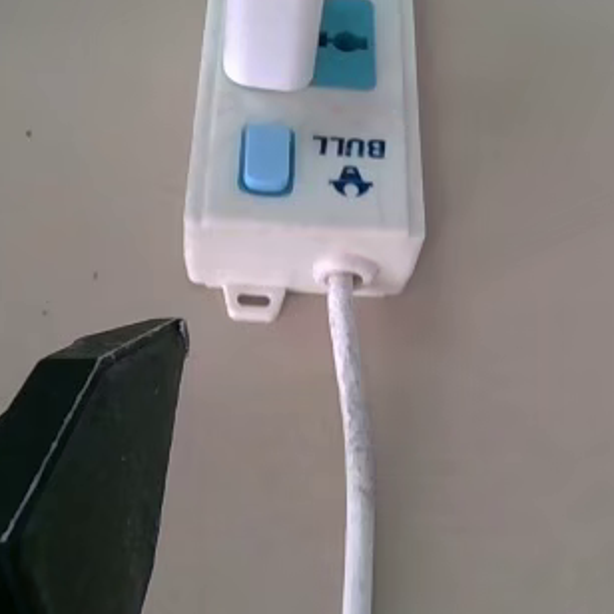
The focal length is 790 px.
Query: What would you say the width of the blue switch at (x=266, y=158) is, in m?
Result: 0.012 m.
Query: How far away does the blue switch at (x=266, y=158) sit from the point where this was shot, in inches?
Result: 7.2 in.
